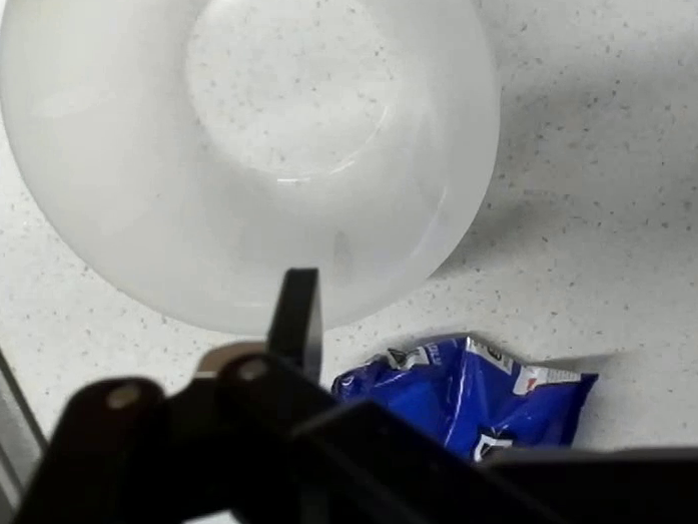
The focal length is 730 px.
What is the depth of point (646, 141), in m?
0.37
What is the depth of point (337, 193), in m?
0.38
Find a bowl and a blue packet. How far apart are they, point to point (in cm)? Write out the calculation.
Bowl: at (250, 81), depth: about 37.1 cm
Blue packet: at (487, 402), depth: about 38.6 cm
Offset across the image: about 20.5 cm
Depth offset = 38.6 - 37.1 = 1.5 cm
Distance = sqrt(offset across the image^2 + depth offset^2) = sqrt(20.5^2 + 1.5^2) = 20.6 cm
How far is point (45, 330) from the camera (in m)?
0.43
